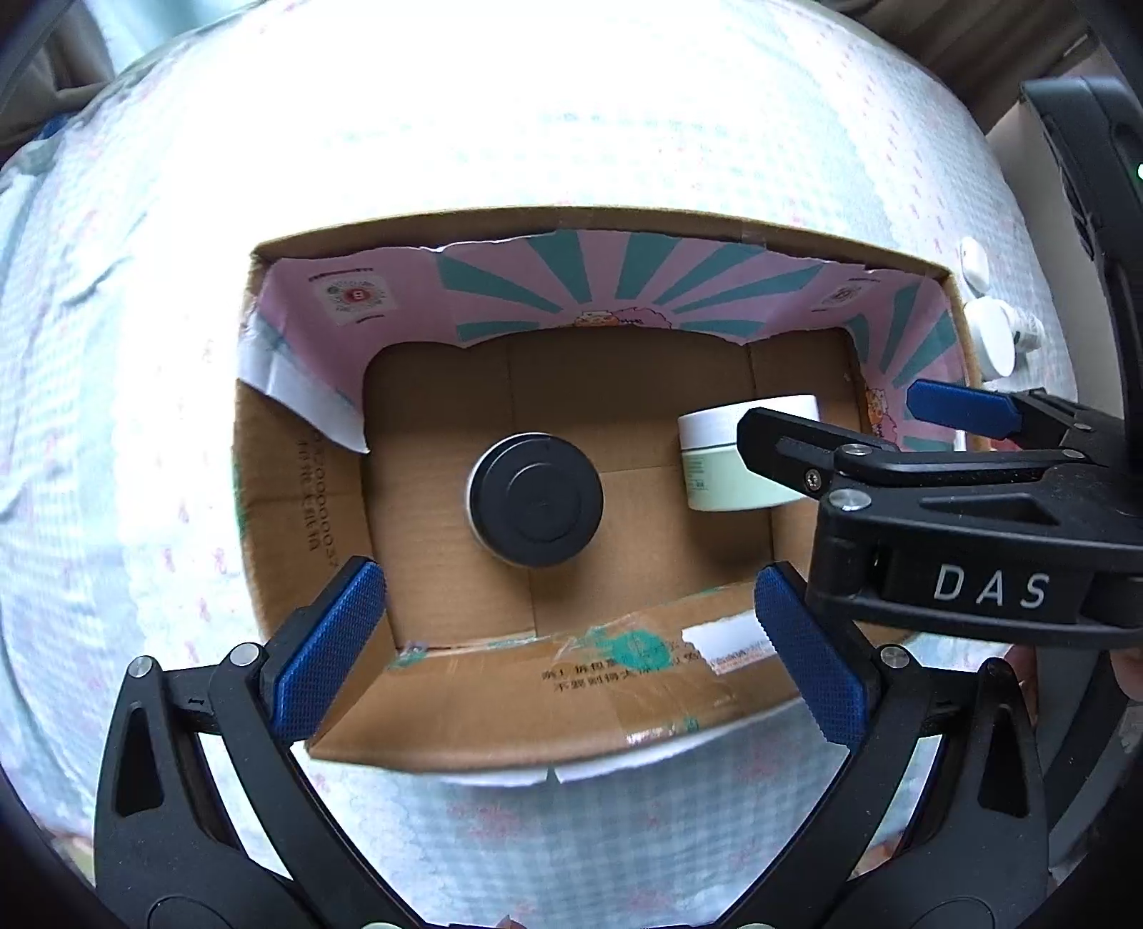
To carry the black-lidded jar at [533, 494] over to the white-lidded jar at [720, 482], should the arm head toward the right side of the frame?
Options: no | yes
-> yes
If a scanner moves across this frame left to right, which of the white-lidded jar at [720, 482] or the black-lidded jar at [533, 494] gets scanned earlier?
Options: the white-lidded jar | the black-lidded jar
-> the black-lidded jar
